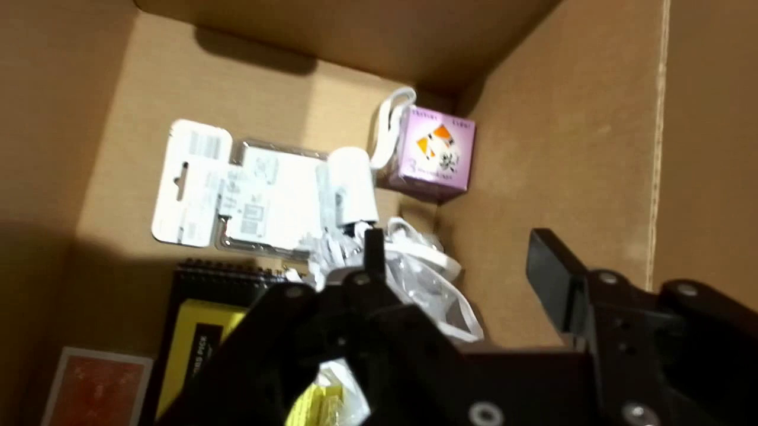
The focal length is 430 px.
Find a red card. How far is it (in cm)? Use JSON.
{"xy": [98, 390], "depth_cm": 34.0}
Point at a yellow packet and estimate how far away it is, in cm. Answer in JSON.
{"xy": [186, 336], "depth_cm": 34.3}
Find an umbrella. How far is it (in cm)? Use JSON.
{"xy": [352, 190], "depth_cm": 32.2}
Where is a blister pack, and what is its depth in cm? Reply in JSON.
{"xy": [269, 194], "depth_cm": 37.9}
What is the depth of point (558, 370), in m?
0.091
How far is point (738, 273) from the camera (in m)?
0.180
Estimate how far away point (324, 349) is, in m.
0.117
